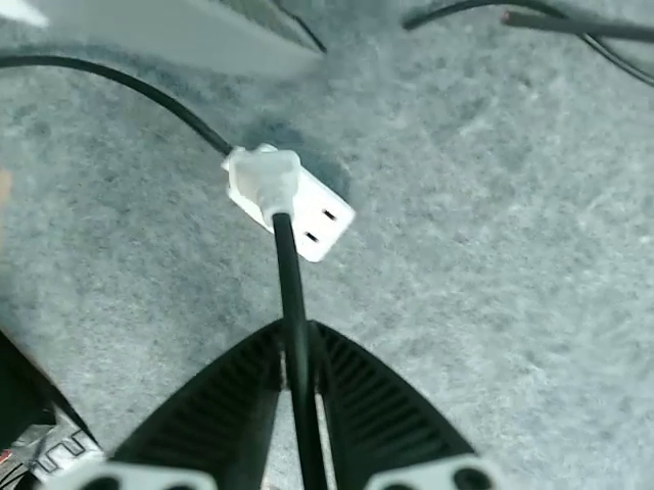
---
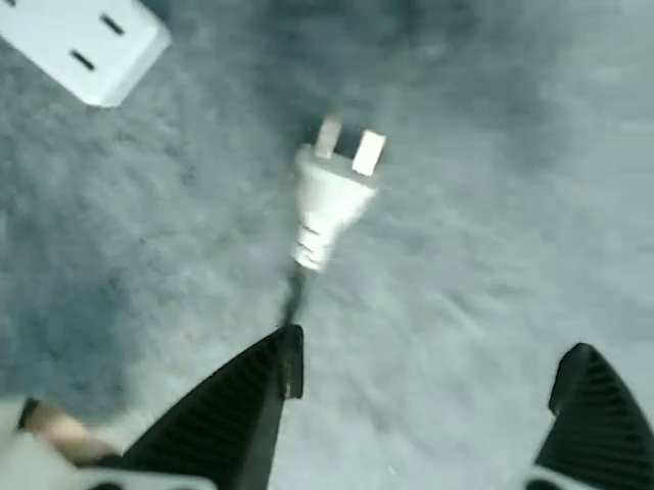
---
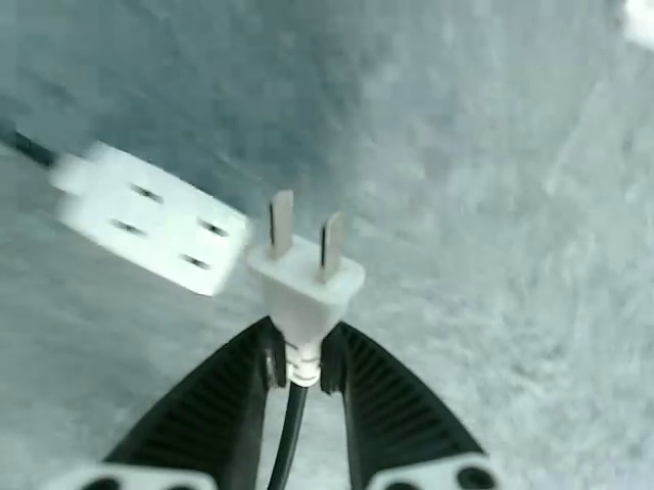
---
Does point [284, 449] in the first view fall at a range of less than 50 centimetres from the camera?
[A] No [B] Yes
B
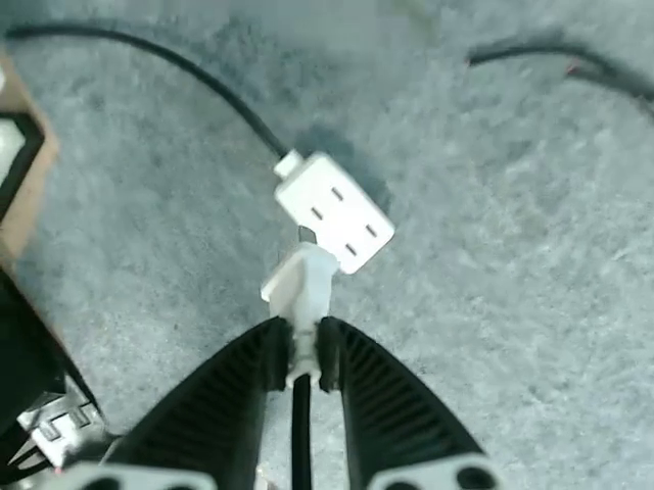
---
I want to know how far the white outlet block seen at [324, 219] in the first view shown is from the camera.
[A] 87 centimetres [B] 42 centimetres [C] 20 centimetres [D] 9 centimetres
C
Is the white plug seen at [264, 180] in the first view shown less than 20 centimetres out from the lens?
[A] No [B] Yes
B
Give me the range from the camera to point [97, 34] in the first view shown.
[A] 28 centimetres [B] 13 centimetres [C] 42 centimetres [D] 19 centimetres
D
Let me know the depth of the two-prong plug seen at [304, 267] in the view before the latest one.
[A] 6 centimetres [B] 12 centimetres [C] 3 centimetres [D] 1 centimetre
B
